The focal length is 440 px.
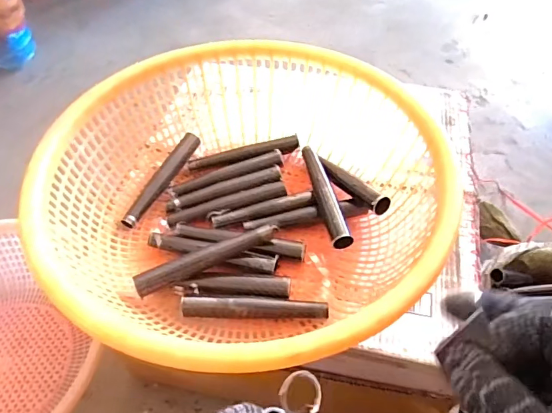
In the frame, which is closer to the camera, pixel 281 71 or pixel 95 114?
pixel 95 114

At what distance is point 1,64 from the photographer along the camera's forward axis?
46.21 inches

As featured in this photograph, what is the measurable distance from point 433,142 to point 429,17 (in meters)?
1.000

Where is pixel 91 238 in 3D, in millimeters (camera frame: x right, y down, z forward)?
(-193, 34, 457)

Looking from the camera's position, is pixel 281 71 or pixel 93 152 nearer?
pixel 93 152

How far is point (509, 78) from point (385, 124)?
0.786m

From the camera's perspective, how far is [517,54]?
1.203 metres

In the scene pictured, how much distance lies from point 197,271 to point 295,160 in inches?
8.43

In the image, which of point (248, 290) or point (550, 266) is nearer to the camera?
point (248, 290)

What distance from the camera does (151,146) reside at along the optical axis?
0.563 metres

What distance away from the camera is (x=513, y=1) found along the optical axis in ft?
4.522

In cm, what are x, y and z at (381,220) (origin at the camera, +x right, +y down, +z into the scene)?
(12.3, 1.6, 51.0)

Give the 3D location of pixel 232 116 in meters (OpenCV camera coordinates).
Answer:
(-0.059, -0.122, 0.594)

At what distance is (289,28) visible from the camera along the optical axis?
1301 millimetres

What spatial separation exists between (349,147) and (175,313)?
294 mm

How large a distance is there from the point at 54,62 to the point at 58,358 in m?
0.894

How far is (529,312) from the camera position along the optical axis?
8.15 inches

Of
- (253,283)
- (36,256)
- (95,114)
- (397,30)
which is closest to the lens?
(36,256)

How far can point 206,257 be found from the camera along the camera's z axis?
0.454 meters

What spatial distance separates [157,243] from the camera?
0.486m

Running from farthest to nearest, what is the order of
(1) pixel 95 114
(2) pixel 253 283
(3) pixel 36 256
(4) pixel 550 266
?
1. (4) pixel 550 266
2. (1) pixel 95 114
3. (2) pixel 253 283
4. (3) pixel 36 256

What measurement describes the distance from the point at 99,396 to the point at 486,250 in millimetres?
727

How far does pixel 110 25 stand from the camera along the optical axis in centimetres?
138.5
